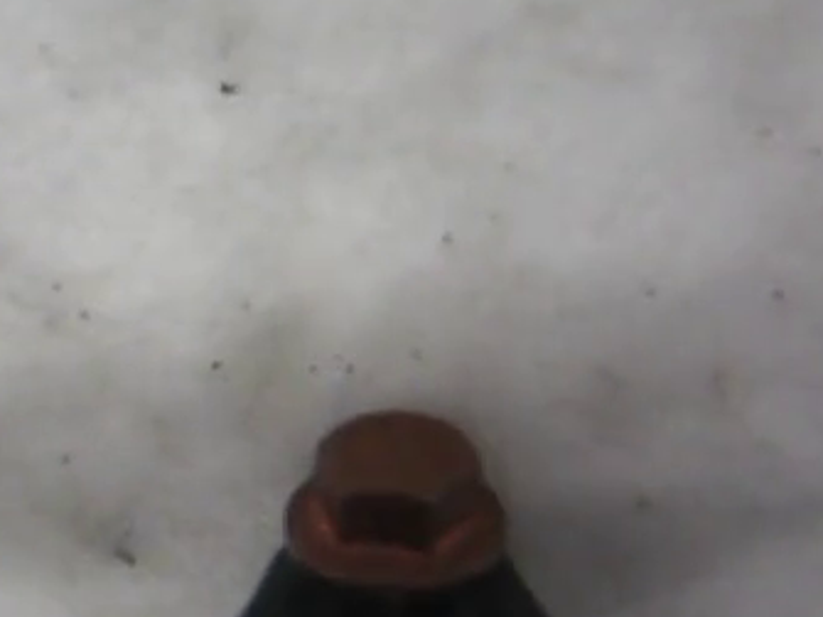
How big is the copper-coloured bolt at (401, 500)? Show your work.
Physical span: about 1.9 cm
Endpoints: (291, 500), (497, 500)
Span in the image = 497 - 291 = 206 px
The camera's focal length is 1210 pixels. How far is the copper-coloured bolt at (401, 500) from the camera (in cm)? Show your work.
Depth = focal length * physical span / span in the image = 1210 * 1.9 / 206 = 11.2 cm
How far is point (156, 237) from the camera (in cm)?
11.7
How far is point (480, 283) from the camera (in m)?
0.116
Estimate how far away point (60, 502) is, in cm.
12.9
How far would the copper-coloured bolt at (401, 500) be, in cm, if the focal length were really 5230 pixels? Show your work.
Depth = focal length * physical span / span in the image = 5230 * 1.9 / 206 = 48.2 cm
